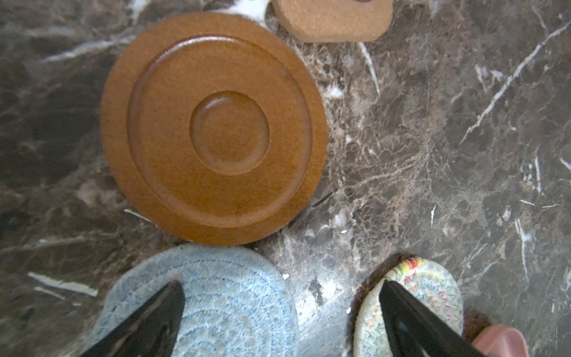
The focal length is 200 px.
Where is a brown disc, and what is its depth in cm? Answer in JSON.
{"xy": [213, 129], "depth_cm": 10.3}
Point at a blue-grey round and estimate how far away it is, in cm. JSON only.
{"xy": [216, 303], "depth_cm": 10.5}
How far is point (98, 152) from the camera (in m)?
0.09
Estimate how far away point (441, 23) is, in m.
0.17
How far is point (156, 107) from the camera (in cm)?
9.2
